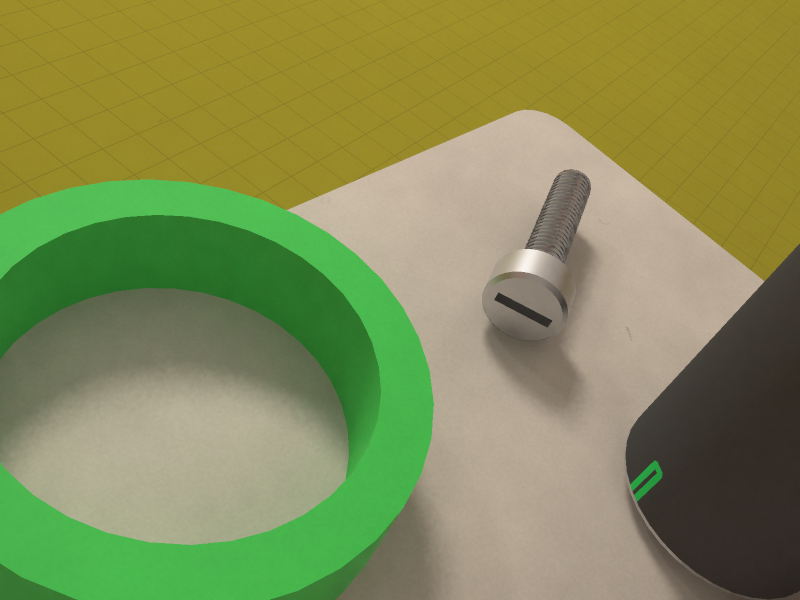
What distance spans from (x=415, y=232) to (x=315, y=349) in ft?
0.192

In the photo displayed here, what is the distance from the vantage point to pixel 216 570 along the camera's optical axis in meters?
0.135

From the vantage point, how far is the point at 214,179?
0.756 feet

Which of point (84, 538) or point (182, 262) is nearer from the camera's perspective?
point (84, 538)

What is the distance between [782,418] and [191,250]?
12.8 cm

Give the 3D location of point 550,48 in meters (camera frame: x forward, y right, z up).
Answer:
(0.345, 0.061, 0.103)

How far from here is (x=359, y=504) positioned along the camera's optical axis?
5.93 inches

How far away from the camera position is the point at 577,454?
20.6 cm

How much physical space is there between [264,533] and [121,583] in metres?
0.024

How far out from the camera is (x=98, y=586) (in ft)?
0.418

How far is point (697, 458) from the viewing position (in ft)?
0.585

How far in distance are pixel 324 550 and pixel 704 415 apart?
8.6 cm

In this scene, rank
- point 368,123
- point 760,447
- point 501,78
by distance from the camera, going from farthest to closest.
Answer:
point 501,78, point 368,123, point 760,447

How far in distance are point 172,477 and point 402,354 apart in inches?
2.07

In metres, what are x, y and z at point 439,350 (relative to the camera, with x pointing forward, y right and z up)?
(0.215, 0.010, -0.013)

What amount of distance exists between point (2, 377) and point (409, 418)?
83 millimetres

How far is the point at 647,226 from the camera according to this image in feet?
0.923

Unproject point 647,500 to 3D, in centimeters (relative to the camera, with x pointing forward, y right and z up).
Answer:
(19.3, 5.6, -4.6)

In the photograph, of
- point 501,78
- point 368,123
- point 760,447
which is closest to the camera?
point 760,447

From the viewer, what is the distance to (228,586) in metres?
0.134

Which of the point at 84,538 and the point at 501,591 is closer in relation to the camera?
the point at 84,538

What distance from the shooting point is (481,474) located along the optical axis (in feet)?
0.635

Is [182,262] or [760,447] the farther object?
[182,262]
